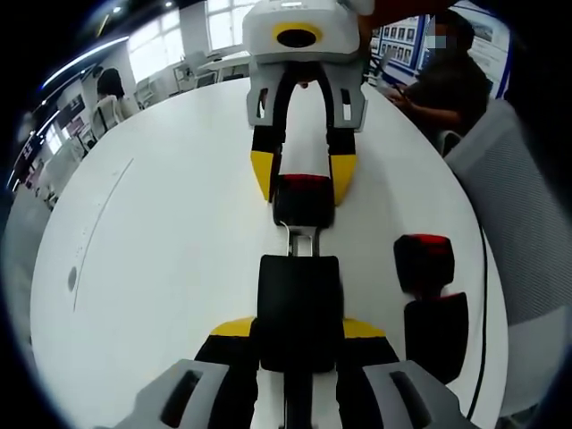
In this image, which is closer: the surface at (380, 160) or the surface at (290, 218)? Checking the surface at (380, 160) against the surface at (290, 218), the one with less depth is the surface at (290, 218).
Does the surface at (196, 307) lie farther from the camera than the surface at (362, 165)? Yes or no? No.
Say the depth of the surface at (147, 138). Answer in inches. The surface at (147, 138) is at a depth of 12 inches.
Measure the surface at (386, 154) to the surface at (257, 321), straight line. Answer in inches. distance from the surface at (386, 154) to the surface at (257, 321) is roughly 10 inches
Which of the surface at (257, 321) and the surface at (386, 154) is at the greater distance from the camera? Of the surface at (257, 321) and the surface at (386, 154), the one farther from the camera is the surface at (386, 154).
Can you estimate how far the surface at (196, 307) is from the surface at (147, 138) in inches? A string stretched from the surface at (147, 138) to the surface at (196, 307) would measure 16 inches.
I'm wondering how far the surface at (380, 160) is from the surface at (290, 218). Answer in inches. The surface at (380, 160) lies at a distance from the surface at (290, 218) of about 6 inches.
